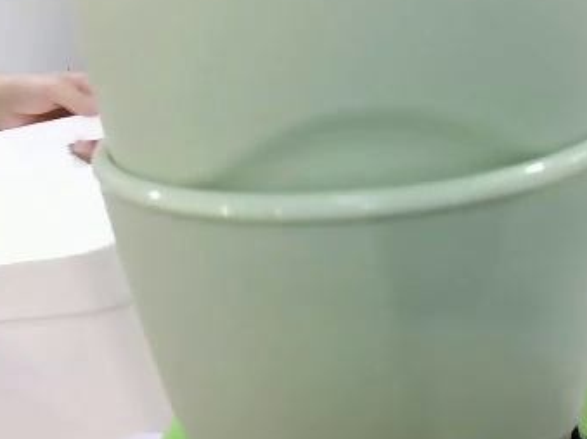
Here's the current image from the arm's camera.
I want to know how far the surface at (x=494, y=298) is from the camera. 0.07 metres
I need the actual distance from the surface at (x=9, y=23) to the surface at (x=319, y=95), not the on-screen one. 2.96 metres
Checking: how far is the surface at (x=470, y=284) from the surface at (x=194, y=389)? 0.04 metres
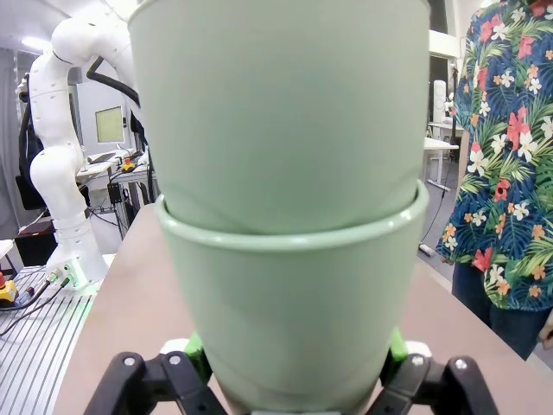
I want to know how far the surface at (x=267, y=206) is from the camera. 0.06 metres
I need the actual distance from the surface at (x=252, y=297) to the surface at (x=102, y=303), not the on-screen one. 0.54 metres
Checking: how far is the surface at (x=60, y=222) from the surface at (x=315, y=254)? 0.91 metres
